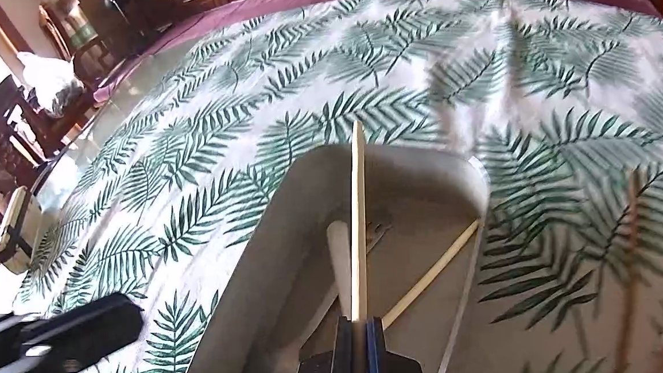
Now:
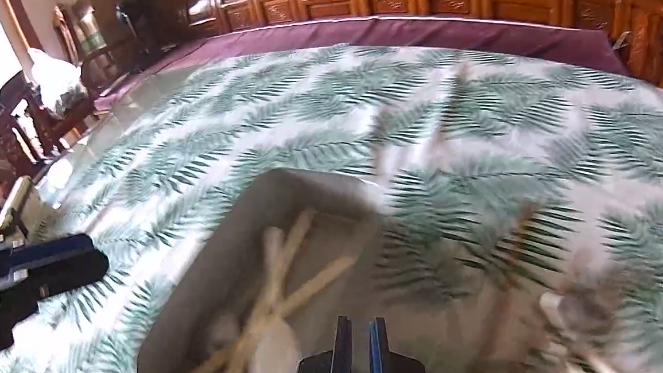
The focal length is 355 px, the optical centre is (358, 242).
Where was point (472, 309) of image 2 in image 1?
[597, 314]
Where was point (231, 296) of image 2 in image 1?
[285, 323]
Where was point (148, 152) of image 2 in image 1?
[152, 139]
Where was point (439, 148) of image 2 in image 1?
[515, 106]
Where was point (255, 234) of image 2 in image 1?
[310, 232]
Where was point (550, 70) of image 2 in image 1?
[604, 14]
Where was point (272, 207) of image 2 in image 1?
[327, 195]
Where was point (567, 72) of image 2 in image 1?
[622, 17]
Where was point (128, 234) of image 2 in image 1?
[138, 243]
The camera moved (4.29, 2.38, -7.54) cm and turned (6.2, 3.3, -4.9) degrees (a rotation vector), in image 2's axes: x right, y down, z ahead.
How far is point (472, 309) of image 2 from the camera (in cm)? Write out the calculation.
In image 1: (597, 314)
Lens distortion: too large to triangulate
Depth ≈ 24.4 cm
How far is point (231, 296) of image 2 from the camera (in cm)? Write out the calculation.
In image 1: (285, 323)
Lens distortion: too large to triangulate
Depth ≈ 28.1 cm
